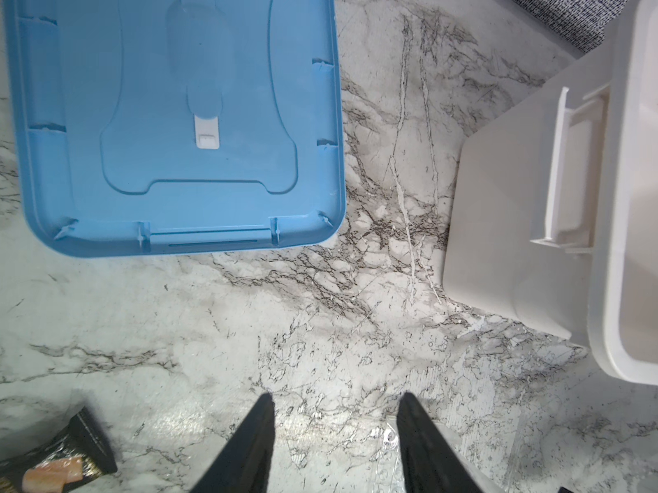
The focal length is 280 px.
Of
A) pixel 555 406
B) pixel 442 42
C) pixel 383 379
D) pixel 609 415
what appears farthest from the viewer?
pixel 609 415

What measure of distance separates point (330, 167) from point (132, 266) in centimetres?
19.5

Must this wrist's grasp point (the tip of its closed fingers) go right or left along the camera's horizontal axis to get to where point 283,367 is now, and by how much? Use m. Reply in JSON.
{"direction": "left", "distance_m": 0.045}

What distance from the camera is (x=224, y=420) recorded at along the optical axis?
0.249 m

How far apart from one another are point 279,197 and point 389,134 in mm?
144

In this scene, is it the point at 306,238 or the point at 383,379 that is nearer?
the point at 306,238

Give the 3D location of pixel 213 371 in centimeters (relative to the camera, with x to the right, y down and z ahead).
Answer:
(-10.4, 10.6, 24.8)

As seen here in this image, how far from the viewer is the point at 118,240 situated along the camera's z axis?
22.6cm

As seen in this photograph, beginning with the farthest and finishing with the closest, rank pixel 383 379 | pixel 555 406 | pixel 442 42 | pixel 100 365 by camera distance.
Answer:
pixel 555 406, pixel 442 42, pixel 383 379, pixel 100 365

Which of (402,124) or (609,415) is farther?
(609,415)

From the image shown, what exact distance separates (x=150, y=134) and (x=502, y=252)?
31.5 centimetres

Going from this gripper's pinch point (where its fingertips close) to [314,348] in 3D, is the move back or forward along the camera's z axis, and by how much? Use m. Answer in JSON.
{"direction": "forward", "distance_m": 0.183}

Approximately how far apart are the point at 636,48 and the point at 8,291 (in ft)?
1.471

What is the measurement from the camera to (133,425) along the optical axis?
22.8cm

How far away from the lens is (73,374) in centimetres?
21.8

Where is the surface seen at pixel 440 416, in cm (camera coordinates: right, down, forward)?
(13.2, 18.9, 31.9)

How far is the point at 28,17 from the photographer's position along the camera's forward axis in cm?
21.2

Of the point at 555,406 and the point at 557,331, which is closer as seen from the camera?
the point at 557,331

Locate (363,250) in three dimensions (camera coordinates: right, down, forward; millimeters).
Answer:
(38, 4, 296)

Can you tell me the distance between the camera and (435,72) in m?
0.330

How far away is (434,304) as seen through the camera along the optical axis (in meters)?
0.320

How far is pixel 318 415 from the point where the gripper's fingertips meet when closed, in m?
0.212

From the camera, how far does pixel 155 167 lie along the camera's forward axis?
0.234 metres

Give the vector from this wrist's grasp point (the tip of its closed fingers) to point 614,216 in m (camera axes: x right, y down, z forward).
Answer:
(0.165, -0.069, 0.064)

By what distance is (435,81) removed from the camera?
33.0 centimetres

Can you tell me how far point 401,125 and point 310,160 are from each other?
120 mm

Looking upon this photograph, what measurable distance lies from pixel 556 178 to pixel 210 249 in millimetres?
257
